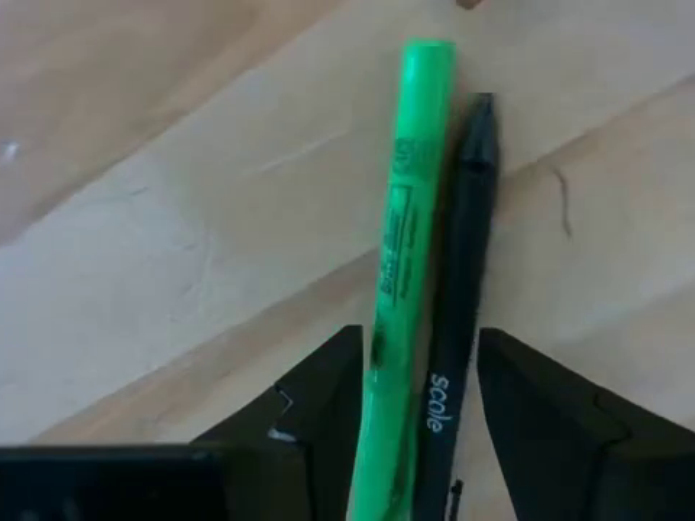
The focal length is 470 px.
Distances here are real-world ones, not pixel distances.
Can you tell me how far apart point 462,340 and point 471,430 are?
0.144 feet

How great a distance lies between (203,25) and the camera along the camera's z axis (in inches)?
3.42

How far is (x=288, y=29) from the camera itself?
8.6 cm

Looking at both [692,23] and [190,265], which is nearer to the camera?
[692,23]

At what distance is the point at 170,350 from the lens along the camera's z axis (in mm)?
125

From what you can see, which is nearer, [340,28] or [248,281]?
[340,28]

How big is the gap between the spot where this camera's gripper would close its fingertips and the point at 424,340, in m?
0.002

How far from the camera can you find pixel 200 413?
5.35 inches

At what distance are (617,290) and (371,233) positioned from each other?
6.2 centimetres

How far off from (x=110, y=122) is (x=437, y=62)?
0.214 feet

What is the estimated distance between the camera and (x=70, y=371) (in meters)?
0.130

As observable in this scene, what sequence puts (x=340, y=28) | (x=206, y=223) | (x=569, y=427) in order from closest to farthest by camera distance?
(x=569, y=427) < (x=340, y=28) < (x=206, y=223)

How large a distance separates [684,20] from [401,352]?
0.085m

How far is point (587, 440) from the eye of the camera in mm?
58

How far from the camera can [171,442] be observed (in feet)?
0.466

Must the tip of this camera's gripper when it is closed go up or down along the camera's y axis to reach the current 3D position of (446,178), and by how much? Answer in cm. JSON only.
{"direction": "up", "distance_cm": 3.7}

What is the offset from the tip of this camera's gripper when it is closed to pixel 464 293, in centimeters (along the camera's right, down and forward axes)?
(0.8, -1.3, -0.6)

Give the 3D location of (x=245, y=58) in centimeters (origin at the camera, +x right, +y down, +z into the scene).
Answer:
(-1.9, -3.8, 8.9)

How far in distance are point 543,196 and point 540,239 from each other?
0.011 meters

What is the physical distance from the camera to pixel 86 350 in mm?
126

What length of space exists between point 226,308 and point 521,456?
0.075 meters

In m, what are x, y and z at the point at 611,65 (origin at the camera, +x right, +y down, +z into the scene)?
(0.050, -0.037, 0.085)

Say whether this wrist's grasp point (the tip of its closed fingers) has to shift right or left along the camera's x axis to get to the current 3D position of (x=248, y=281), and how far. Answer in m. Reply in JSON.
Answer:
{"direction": "left", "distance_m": 0.041}

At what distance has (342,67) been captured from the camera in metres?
0.089

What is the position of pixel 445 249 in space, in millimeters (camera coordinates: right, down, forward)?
(21, -2, 101)

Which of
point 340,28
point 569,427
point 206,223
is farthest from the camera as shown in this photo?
point 206,223

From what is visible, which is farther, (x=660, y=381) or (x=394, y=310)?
(x=660, y=381)
